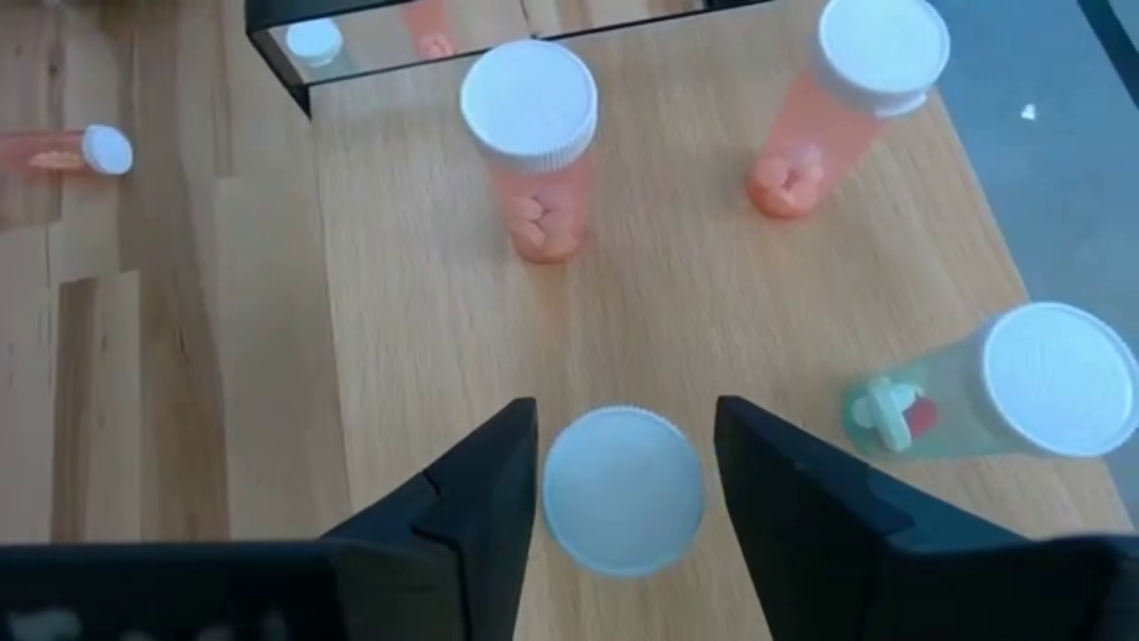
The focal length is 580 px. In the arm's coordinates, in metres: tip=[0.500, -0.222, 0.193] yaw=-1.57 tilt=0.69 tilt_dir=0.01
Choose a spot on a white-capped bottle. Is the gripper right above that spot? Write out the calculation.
White-capped bottle: pixel (622, 494)
Going straight down, the gripper lands at: (636, 419)
Offset right in the image ≈ -0.004 m
Offset up in the image ≈ -0.014 m
Image right, in the arm's axes = (cos(yaw), sin(yaw)) = (cos(-1.57), sin(-1.57)) = (0.001, -1.000)
Image up, in the arm's axes = (-sin(yaw), cos(yaw)) = (1.000, 0.001)
Move = offset right × image right + offset up × image up = -0.004 × (0.001, -1.000) + (-0.014) × (1.000, 0.001) = (-0.014, 0.004) m
New position = tip + move = (0.500, -0.222) + (-0.014, 0.004) = (0.486, -0.218) m
Length of the move = √((-0.014)² + 0.004²) = 0.015 m
Lined up (within 0.02 m)? 0.015 < 0.02, so yes
